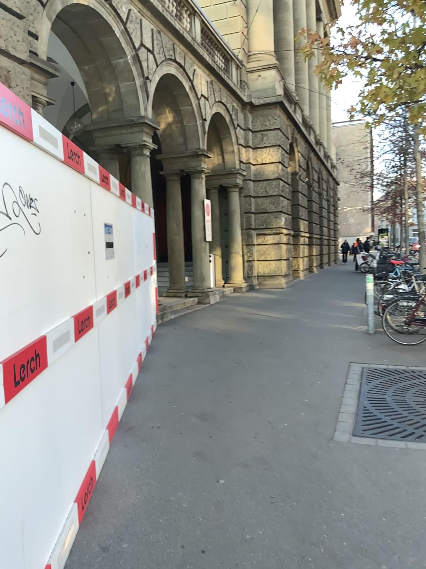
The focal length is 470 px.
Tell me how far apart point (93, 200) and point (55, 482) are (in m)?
1.87

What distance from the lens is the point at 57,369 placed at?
227cm

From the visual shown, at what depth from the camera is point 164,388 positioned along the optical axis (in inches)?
190

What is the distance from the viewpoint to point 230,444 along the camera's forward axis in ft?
11.7

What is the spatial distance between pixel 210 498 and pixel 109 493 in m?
0.62

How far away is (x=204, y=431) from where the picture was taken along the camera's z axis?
12.5 ft

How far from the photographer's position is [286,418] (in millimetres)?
4047

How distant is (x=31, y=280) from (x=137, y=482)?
1.69 m

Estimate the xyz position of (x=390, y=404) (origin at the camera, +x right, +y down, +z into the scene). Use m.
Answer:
(1.63, 1.15, 4.34)

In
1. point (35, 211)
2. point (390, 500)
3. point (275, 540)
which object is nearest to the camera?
point (35, 211)

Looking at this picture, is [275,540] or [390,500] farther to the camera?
[390,500]

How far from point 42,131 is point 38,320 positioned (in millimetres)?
848

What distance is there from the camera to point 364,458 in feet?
10.9

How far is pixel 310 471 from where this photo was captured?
10.3ft

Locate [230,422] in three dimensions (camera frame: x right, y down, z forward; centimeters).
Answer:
(16, 121, 397)

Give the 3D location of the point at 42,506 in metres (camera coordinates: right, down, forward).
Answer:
(-0.73, 0.98, 2.03)

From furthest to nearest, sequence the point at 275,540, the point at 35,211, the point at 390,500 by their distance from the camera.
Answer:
1. the point at 390,500
2. the point at 275,540
3. the point at 35,211

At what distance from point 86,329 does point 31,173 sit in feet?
4.06

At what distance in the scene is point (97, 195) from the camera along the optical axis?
3.49 m

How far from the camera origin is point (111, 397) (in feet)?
13.1

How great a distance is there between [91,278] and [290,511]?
188cm
